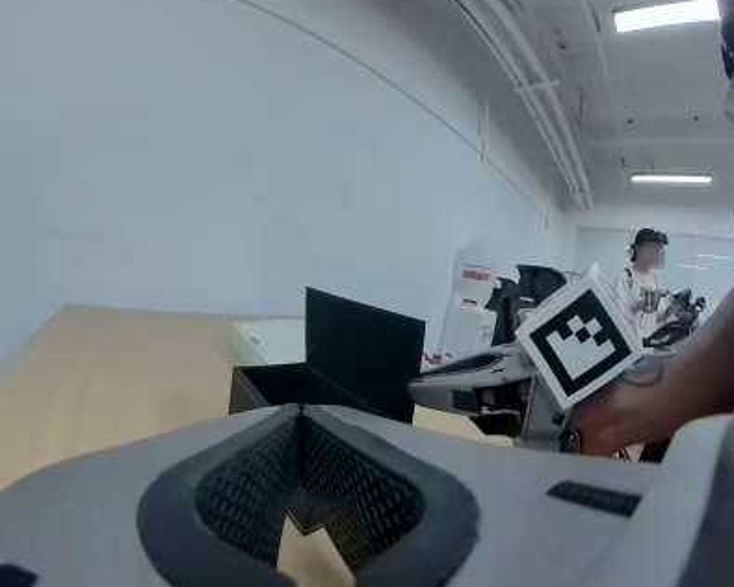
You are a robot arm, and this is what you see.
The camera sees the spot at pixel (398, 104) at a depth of 150.2 cm.
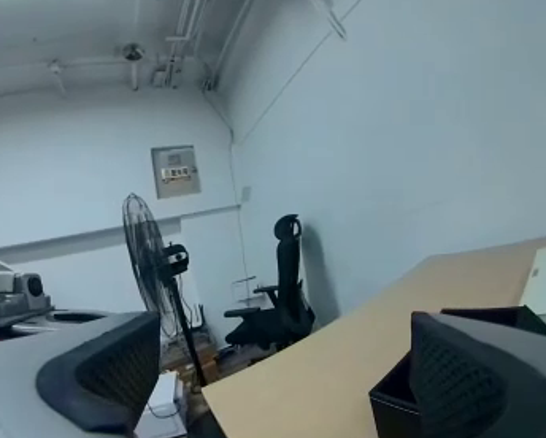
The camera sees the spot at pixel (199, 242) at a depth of 231.3 cm.
